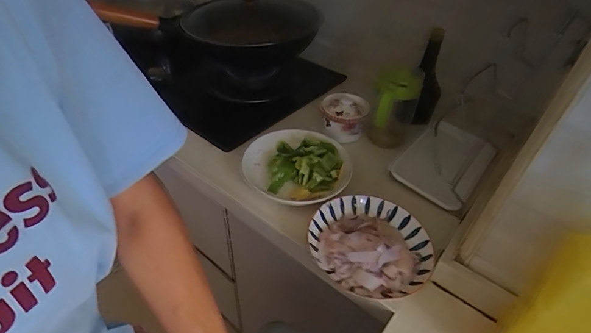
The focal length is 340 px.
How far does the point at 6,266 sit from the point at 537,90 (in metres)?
0.80

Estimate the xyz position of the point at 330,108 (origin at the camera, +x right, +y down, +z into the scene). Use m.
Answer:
(0.072, -0.120, 0.709)

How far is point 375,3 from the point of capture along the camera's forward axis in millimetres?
852

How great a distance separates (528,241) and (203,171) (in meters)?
0.51

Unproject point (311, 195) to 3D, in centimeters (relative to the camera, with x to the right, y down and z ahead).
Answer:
(2.7, 4.9, 58.2)

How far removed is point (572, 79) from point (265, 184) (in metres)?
0.44

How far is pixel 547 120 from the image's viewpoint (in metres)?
0.34

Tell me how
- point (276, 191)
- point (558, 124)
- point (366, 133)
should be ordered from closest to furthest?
1. point (558, 124)
2. point (276, 191)
3. point (366, 133)

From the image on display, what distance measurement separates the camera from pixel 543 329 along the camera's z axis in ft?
1.02

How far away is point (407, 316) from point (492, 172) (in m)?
0.34

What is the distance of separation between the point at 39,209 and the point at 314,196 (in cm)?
44.1

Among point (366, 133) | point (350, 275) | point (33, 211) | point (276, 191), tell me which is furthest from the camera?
point (366, 133)

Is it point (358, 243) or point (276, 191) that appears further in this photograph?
point (276, 191)

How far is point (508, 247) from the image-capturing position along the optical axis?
426 millimetres

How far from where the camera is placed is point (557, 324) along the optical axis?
298mm

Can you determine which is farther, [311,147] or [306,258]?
[311,147]

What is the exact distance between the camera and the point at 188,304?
32.8cm

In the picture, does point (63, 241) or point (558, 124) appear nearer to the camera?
point (63, 241)

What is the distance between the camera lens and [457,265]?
467mm

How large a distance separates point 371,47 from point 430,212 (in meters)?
0.48

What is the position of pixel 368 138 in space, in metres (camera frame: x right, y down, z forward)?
(0.158, -0.060, 0.745)

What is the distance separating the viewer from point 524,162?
0.37 m

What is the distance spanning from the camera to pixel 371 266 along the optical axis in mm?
468
